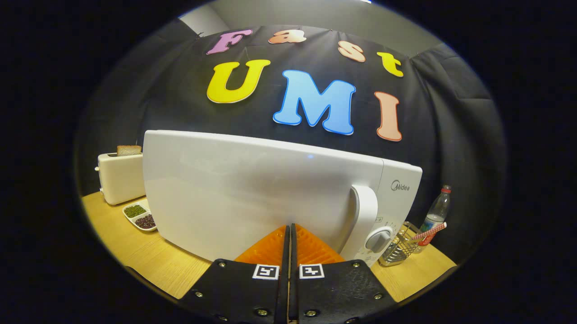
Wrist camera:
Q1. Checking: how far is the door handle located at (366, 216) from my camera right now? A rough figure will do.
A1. 10 cm

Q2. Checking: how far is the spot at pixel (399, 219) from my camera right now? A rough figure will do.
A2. 13 cm

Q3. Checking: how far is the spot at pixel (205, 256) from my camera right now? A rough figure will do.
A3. 16 cm

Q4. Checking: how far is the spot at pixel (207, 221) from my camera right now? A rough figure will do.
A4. 14 cm

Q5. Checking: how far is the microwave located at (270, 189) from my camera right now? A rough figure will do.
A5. 13 cm

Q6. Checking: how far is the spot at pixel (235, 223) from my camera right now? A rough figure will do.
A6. 14 cm

